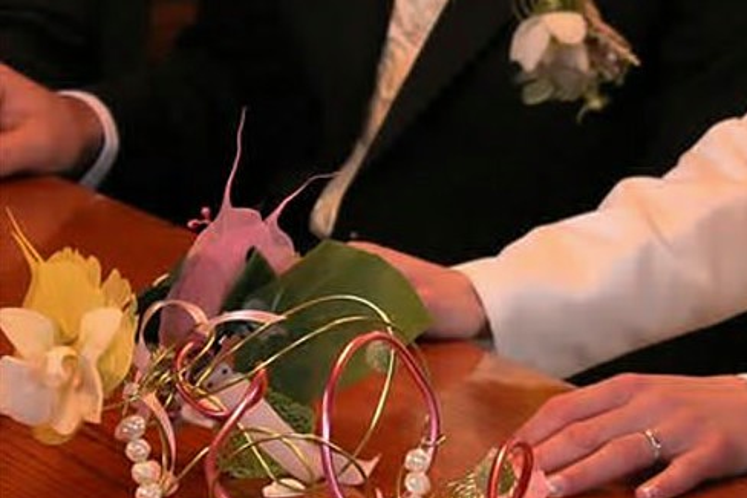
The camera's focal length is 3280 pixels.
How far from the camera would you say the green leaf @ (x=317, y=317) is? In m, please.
2.04m from the camera.
